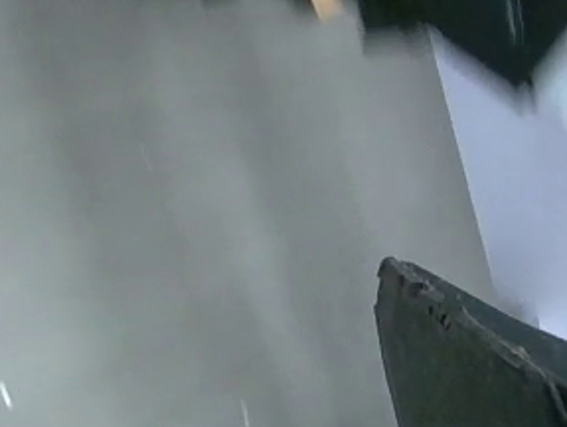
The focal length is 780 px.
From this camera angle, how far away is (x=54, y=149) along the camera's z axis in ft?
1.492

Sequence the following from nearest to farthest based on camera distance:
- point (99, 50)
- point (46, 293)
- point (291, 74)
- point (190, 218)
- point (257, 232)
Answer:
point (46, 293)
point (99, 50)
point (190, 218)
point (257, 232)
point (291, 74)

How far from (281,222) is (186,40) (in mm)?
155

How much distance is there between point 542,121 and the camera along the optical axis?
2.570 ft

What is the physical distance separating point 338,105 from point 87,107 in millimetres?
251

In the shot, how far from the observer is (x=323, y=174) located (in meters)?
0.636

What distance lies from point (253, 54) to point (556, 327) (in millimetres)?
462

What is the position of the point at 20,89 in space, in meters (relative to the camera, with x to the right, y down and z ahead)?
(-0.155, -0.073, 0.441)

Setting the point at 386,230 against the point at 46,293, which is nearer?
the point at 46,293

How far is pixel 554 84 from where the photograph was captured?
1.155ft

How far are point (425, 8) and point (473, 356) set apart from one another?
0.906ft

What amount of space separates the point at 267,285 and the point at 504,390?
48.4cm

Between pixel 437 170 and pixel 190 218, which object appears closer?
pixel 190 218

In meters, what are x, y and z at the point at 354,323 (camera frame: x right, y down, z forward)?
(0.056, 0.088, 0.649)

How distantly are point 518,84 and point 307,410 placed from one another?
327 mm

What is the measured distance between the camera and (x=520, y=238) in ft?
2.753

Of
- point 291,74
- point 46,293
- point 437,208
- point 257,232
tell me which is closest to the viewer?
point 46,293

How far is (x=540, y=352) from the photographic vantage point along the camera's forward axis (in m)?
0.100

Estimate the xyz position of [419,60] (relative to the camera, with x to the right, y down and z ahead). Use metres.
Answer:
(0.127, -0.146, 0.754)

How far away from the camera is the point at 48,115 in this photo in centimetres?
45.3

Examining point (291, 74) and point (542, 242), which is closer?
point (291, 74)

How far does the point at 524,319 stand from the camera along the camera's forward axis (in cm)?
86.3

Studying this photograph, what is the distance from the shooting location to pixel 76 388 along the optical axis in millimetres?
453
